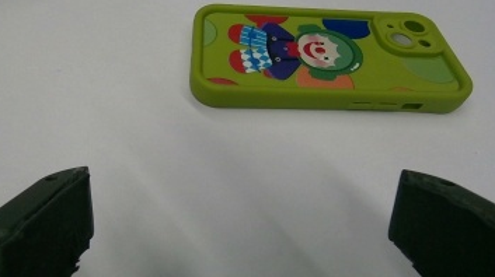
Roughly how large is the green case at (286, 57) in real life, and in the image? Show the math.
True size ≈ 15.0 cm
Edge pixels: (192, 55), (459, 62)
Size in the image = √((459 − 192)² + (62 − 55)²) = 267 px
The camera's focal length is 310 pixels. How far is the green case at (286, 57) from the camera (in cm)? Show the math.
Distance from the camera = focal length × true size / size in the image = 310 × 15.0 / 267 = 17.4 cm
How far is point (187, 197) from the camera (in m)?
0.136
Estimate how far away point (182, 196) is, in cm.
13.6
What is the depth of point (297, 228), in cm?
12.9
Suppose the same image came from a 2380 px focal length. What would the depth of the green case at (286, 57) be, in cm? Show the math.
Distance from the camera = focal length × true size / size in the image = 2380 × 15.0 / 267 = 133.7 cm
